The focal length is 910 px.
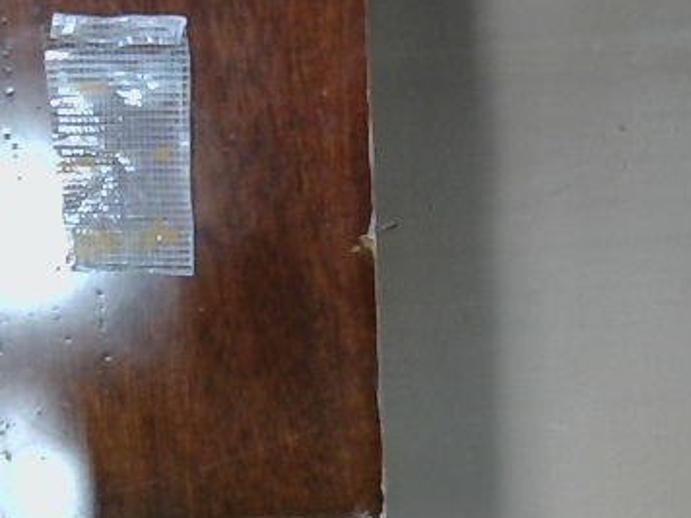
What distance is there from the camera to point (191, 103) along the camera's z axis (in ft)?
0.694

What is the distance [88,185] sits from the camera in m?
0.214

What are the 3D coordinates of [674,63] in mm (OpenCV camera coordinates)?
(148, -88, 423)

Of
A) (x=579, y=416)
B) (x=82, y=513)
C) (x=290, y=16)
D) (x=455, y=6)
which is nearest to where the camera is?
(x=290, y=16)

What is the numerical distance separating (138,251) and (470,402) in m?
0.274

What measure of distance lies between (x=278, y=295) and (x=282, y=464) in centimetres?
4.5

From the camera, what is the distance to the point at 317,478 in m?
0.232

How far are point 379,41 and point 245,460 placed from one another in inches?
9.36

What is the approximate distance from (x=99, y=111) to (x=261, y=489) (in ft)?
0.339

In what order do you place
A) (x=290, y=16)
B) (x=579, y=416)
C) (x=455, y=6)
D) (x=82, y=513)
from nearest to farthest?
(x=290, y=16) → (x=82, y=513) → (x=455, y=6) → (x=579, y=416)

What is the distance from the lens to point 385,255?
435 mm

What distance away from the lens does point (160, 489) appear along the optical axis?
0.761ft

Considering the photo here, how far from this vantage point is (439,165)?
1.401 ft

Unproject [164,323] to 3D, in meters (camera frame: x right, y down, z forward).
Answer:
(-0.045, 0.016, 0.223)

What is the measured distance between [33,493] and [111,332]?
49 mm

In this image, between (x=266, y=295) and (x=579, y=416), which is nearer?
(x=266, y=295)

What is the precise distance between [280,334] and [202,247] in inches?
1.14

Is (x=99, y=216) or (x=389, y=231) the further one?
(x=389, y=231)

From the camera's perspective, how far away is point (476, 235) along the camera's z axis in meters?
0.436

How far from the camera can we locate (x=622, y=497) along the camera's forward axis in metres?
0.475

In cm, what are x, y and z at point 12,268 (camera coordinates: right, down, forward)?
(-8.2, 0.2, 21.8)

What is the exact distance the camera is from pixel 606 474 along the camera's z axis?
0.471m
